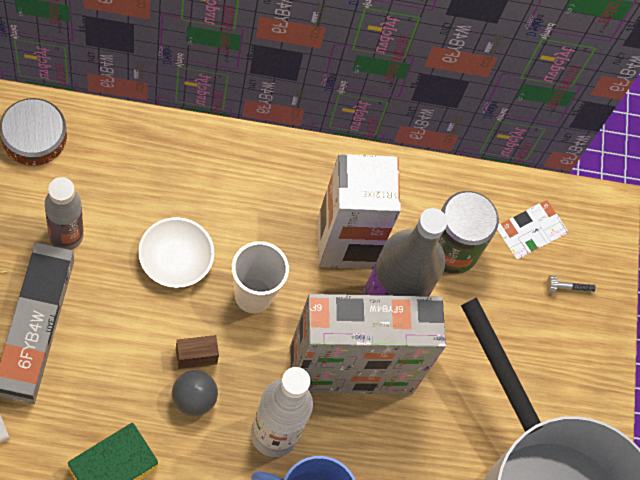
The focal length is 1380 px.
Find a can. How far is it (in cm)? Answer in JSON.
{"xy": [33, 131], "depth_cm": 177.3}
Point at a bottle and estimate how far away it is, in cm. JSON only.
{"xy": [282, 413], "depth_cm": 154.1}
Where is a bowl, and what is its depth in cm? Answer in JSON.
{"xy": [176, 252], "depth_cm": 176.9}
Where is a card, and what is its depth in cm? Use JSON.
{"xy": [532, 229], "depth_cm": 185.1}
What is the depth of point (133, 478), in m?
1.624
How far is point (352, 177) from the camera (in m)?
1.631
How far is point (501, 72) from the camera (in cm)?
207.4
